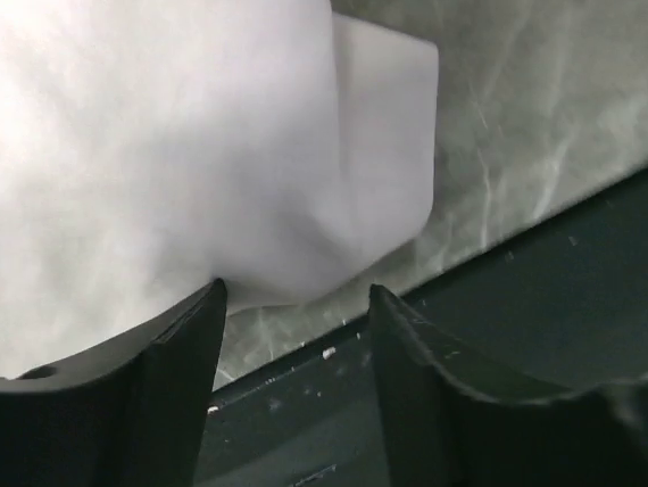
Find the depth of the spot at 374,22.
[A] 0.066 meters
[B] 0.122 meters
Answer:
B
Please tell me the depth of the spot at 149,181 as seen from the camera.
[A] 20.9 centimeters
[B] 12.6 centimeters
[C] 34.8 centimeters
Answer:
B
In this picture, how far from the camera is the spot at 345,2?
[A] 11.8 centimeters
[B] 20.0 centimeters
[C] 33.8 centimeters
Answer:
A
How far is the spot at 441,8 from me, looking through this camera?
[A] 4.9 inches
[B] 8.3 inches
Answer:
A
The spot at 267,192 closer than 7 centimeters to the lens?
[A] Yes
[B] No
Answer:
B
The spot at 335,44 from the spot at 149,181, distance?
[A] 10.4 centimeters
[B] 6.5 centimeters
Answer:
B
